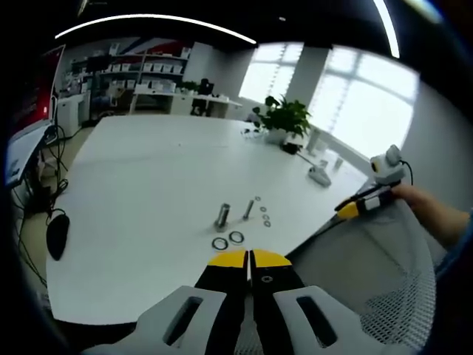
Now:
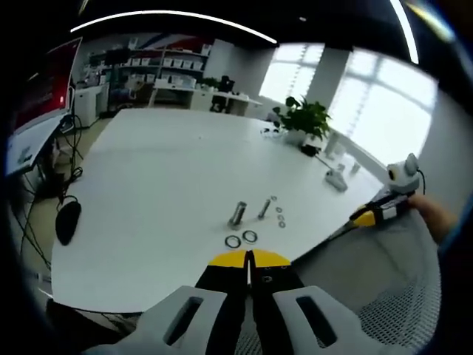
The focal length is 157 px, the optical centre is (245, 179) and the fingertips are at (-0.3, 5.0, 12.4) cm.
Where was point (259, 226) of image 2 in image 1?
[245, 227]
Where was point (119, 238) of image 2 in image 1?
[108, 248]
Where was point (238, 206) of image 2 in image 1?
[222, 208]
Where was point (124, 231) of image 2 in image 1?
[112, 241]
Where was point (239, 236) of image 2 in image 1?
[226, 237]
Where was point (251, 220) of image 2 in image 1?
[236, 221]
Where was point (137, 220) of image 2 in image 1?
[123, 229]
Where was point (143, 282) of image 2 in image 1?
[134, 290]
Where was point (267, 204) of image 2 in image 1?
[251, 204]
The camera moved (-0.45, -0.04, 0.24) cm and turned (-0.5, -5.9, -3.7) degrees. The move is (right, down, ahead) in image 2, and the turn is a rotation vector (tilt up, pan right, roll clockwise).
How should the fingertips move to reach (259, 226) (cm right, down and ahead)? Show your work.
Match in image 1: (245, 227)
Lens distortion: small
Corrected for the turn = (245, 227) rotated by (0.5, 5.9, 3.7) degrees = (258, 226)
Parallax in x = 258 - 259 = -1 px, too small to triangulate
Depth by eye: about 36.6 cm
Right of the camera: about 3.3 cm
Down from the camera: about 11.3 cm
Offset = (right, down, depth) - fingertips = (3.3, 11.3, 36.6) - (-0.3, 5.0, 12.4) = (3.6, 6.3, 24.2) cm
If I closed now, would that point be between the fingertips? no
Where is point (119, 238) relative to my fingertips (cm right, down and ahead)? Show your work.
Match in image 1: (108, 248)
Lens distortion: too large to triangulate
Depth by eye: about 21.3 cm
Right of the camera: about -24.6 cm
Down from the camera: about 11.4 cm
Offset = (right, down, depth) - fingertips = (-24.6, 11.4, 21.3) - (-0.3, 5.0, 12.4) = (-24.3, 6.4, 8.9) cm
If I closed now, would that point be between the fingertips? no
